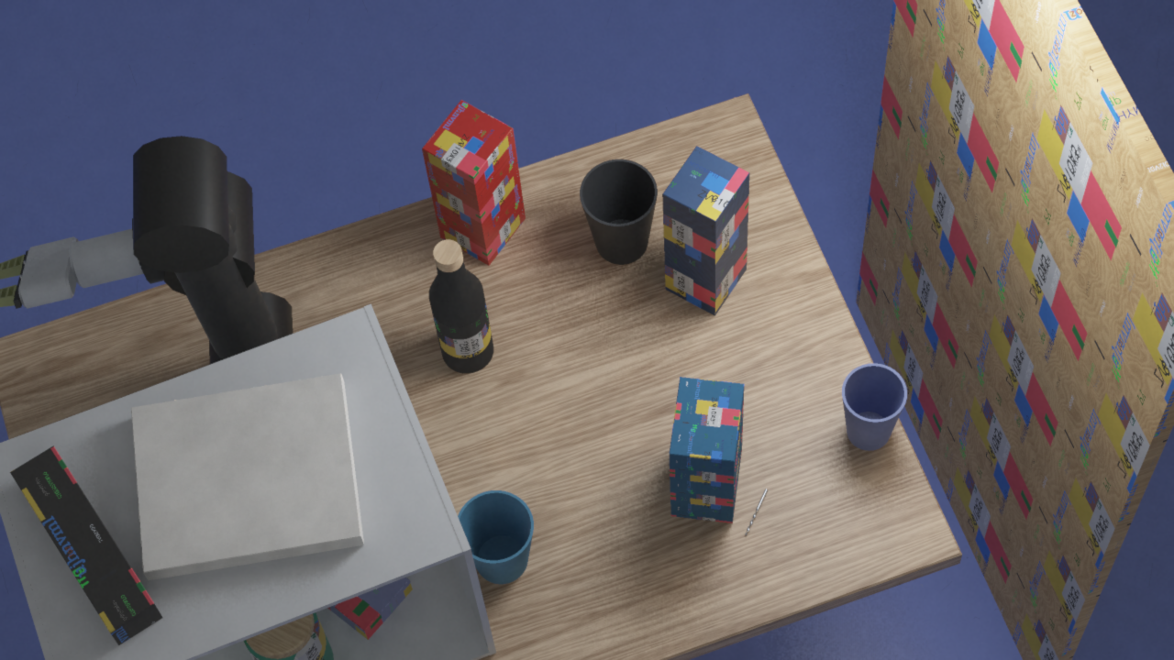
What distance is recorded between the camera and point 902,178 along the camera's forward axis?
2931mm

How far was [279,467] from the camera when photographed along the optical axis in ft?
7.25

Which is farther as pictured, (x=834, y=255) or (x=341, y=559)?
(x=834, y=255)

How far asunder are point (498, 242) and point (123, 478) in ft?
1.96

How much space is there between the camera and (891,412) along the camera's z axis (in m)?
2.52

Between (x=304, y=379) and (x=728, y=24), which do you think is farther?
(x=728, y=24)

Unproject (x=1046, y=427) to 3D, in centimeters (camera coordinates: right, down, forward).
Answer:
(53.7, 11.4, 268.0)

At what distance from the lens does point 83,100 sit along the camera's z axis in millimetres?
3623

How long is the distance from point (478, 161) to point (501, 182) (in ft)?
0.25

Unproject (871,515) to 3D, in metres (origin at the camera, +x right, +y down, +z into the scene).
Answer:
(0.311, 0.203, 2.503)

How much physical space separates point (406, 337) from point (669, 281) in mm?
307

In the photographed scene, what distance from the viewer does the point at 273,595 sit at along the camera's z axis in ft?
7.13

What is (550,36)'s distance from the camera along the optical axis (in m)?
3.64

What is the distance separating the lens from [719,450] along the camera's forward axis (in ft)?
7.75

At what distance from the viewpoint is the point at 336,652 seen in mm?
2452

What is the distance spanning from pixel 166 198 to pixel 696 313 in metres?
0.70

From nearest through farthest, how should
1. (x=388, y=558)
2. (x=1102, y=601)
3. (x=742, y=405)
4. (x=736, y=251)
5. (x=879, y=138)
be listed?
(x=388, y=558), (x=742, y=405), (x=736, y=251), (x=879, y=138), (x=1102, y=601)
